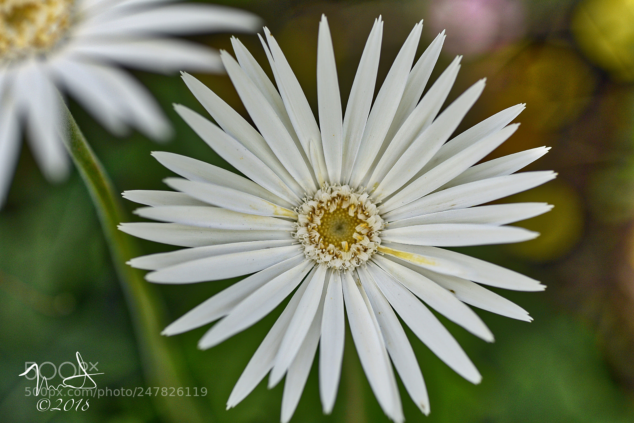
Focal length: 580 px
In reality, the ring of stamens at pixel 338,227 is 0.019 m wide.
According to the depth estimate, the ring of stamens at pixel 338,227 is 0.129 m from the camera.
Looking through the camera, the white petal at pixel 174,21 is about 0.125 m away.
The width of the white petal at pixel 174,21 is 0.006 m.
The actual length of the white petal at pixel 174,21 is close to 0.039 m.
